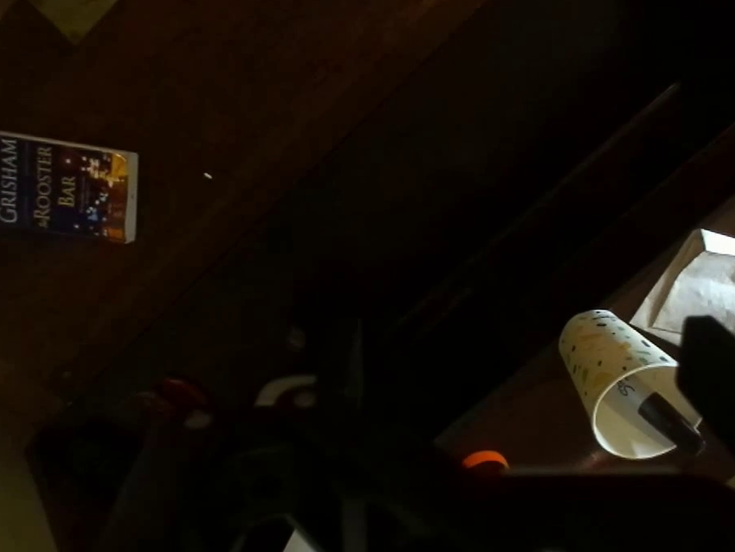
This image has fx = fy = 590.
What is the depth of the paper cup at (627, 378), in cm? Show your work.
Real size ≈ 12.6 cm
Endpoints: (598, 309), (659, 454)
Size in the image = √((659 − 598)² + (454 − 309)²) = 157 px
Depth = focal length × real size ÷ size in the image = 590 × 12.6 ÷ 157 = 47.4 cm
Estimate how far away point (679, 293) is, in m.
0.53
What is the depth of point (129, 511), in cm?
8.6
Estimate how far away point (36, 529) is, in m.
0.71
